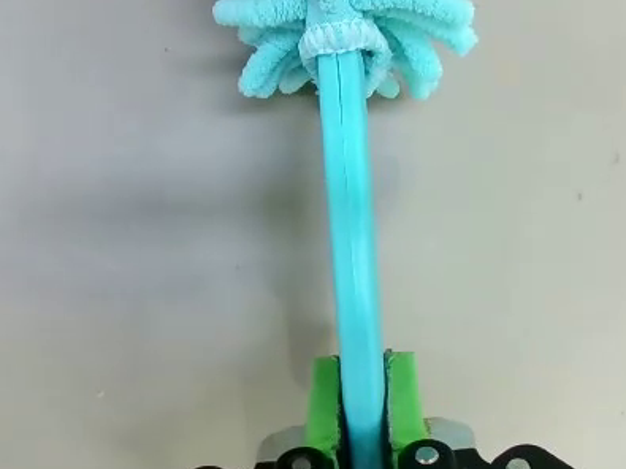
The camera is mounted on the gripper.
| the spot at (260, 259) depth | 7.5 inches |
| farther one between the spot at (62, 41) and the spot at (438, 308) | the spot at (438, 308) |
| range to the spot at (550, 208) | 8.5 inches |
